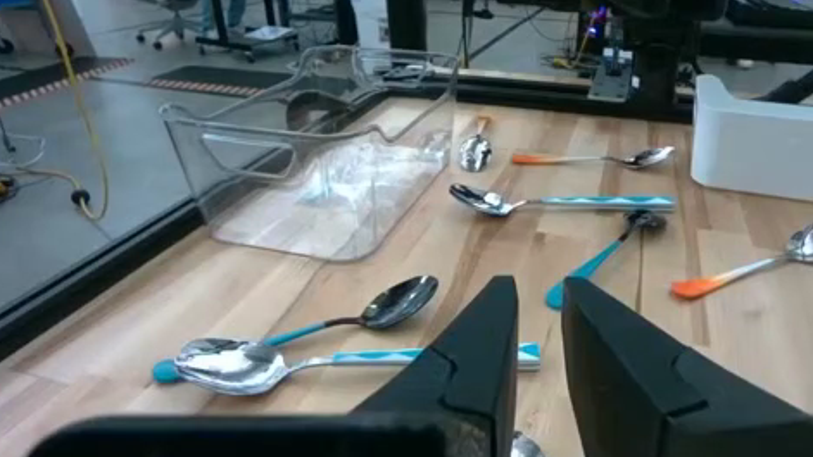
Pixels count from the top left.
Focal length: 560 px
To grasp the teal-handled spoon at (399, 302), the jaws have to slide left.
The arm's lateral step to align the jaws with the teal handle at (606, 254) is eight centimetres to the right.
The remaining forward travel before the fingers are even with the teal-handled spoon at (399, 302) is twenty-two centimetres.
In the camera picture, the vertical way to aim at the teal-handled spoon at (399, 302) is down.
